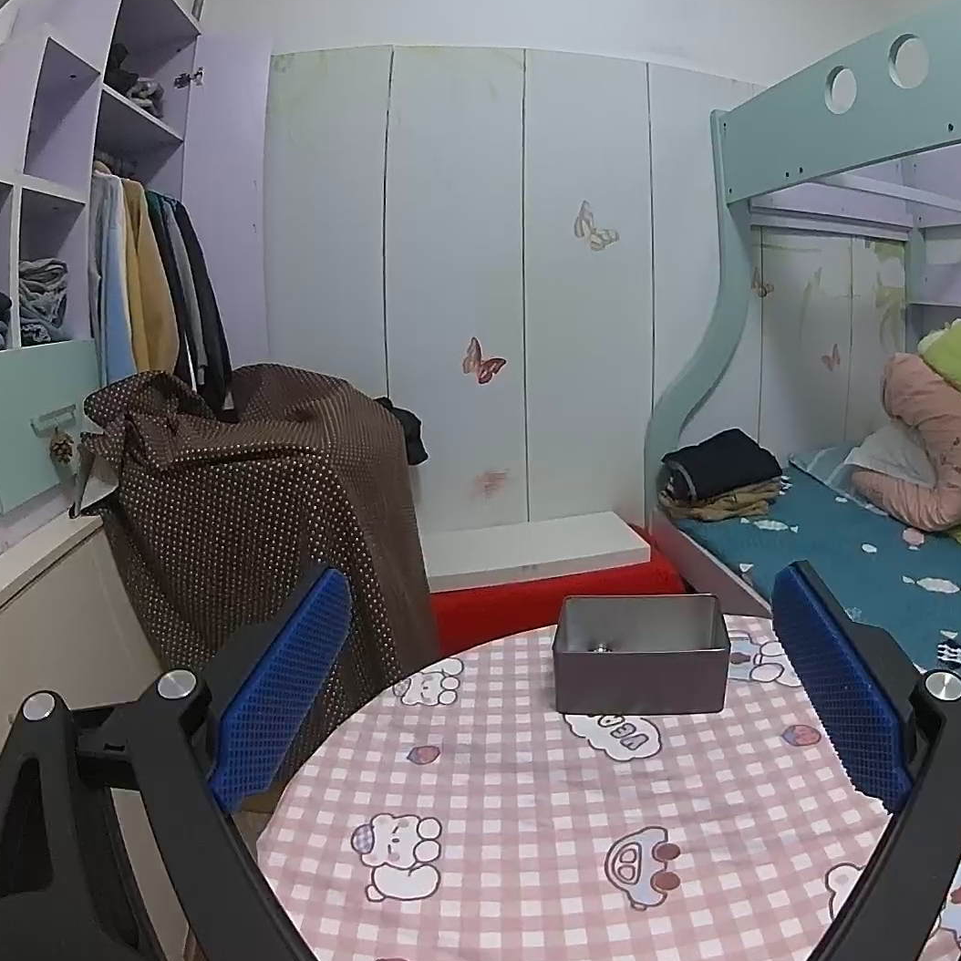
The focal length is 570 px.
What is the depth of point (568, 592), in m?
1.42
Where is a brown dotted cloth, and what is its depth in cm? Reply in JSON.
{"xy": [221, 513], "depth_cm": 78.6}
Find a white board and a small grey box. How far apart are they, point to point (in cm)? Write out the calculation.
White board: pixel (585, 127), depth ≈ 157.7 cm
Small grey box: pixel (625, 654), depth ≈ 42.0 cm
Offset across the image ≈ 107.2 cm
Depth offset = 157.7 - 42.0 = 115.7 cm
Distance = sqrt(offset across the image^2 + depth offset^2) = sqrt(107.2^2 + 115.7^2) = 157.7 cm
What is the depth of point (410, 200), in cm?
149.8
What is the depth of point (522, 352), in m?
1.66
